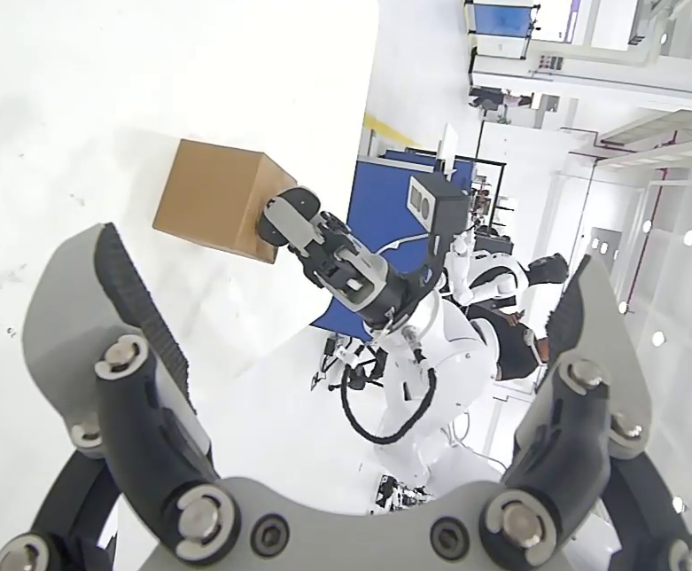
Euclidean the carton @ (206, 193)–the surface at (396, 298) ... 189 mm
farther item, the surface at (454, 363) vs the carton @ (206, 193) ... the surface at (454, 363)
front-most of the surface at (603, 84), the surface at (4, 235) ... the surface at (4, 235)
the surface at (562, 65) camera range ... 5611 mm
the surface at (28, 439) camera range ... 292 mm
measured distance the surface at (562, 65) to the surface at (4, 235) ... 7016 mm
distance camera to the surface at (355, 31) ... 645 mm
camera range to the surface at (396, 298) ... 393 mm
